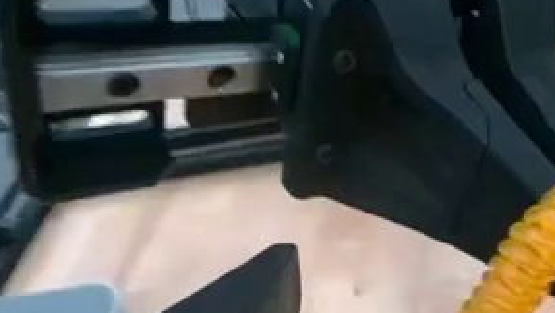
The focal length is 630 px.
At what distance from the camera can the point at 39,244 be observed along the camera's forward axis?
66.7 cm

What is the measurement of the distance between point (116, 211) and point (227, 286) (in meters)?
0.602

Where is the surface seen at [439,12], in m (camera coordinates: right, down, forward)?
(0.035, -0.031, 0.132)

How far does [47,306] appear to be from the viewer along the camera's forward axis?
0.478 meters

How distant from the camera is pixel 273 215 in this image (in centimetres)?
59.6

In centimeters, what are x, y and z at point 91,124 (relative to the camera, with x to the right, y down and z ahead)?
(-4.2, -0.8, 15.8)

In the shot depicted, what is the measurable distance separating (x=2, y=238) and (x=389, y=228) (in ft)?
1.234

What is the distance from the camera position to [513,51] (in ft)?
0.448

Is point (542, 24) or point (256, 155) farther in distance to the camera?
point (256, 155)

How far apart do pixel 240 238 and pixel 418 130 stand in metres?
0.460

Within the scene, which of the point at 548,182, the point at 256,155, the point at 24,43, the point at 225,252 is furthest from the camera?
the point at 256,155

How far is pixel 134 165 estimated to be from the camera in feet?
0.520

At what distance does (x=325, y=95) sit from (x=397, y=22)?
23 mm

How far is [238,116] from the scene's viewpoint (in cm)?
16.3

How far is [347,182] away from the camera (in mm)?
154

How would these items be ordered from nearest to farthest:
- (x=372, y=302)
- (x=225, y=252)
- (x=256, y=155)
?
(x=372, y=302) → (x=225, y=252) → (x=256, y=155)

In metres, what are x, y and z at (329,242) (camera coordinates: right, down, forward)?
(0.047, 0.074, 0.544)

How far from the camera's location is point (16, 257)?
2.141 ft

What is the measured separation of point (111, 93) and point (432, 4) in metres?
0.071

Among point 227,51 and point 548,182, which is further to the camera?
point 227,51

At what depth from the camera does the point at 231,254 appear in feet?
1.872

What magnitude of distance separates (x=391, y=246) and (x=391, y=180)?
38.6 centimetres
